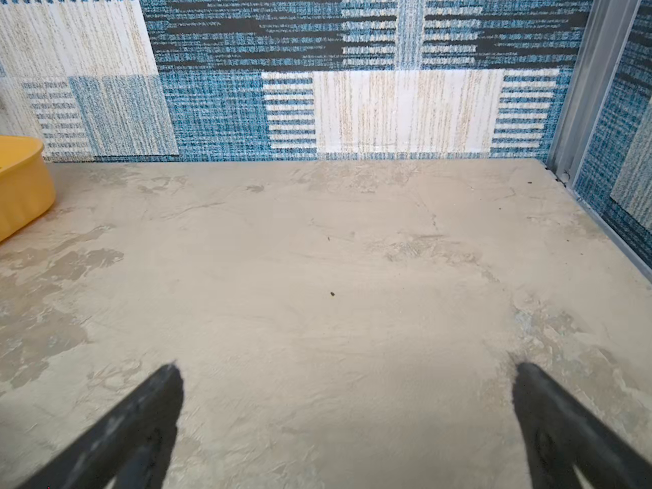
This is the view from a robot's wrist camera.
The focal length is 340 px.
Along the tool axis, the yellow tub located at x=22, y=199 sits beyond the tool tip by 24.9 cm.
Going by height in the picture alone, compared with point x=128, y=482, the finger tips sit higher.
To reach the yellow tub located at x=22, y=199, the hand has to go left.
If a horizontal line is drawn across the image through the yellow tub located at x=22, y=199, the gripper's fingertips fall below it.
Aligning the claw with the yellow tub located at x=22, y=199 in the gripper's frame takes 32.9 cm left and 7.3 cm down.
